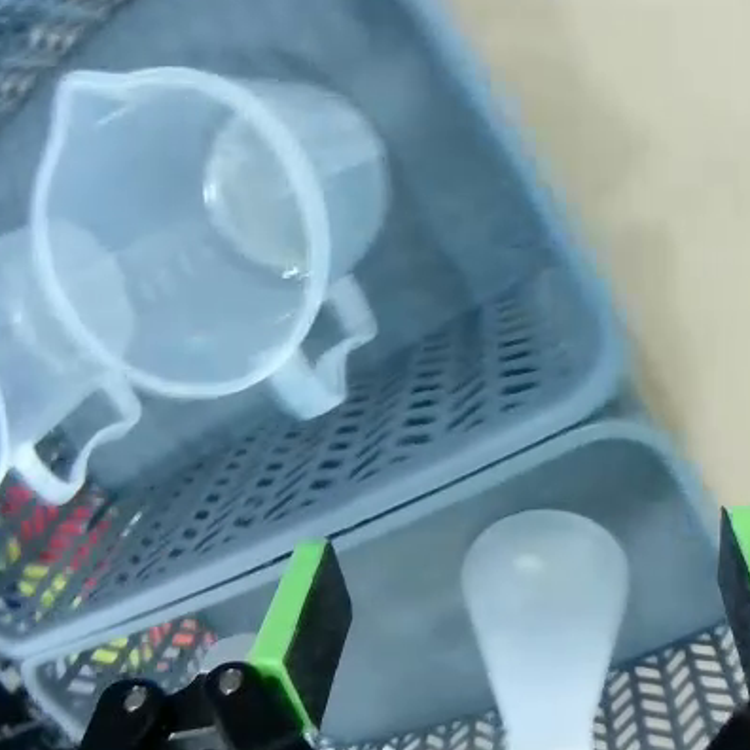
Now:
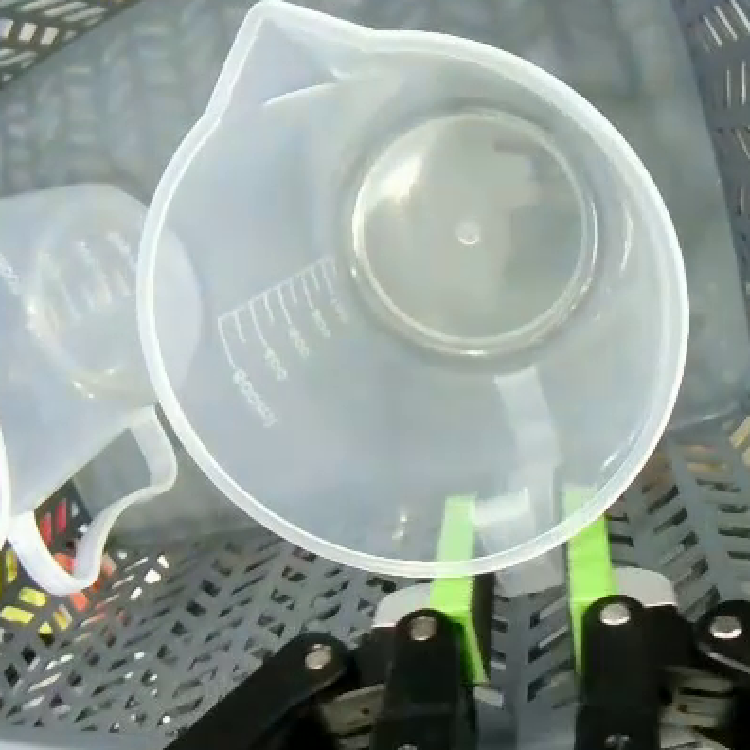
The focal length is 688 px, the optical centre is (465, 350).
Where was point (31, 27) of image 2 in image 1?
out of view
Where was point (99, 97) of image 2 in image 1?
[32, 160]
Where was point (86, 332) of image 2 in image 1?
[45, 313]
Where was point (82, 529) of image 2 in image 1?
[92, 488]
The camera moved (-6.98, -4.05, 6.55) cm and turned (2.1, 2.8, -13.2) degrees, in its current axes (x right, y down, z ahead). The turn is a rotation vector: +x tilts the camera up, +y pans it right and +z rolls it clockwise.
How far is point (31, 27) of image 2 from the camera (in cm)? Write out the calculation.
Match in image 1: out of view, so can't triangulate
Depth: about 18.0 cm
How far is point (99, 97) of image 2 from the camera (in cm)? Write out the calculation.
Match in image 1: (32, 160)
Lens distortion: too large to triangulate
Depth: about 21.4 cm
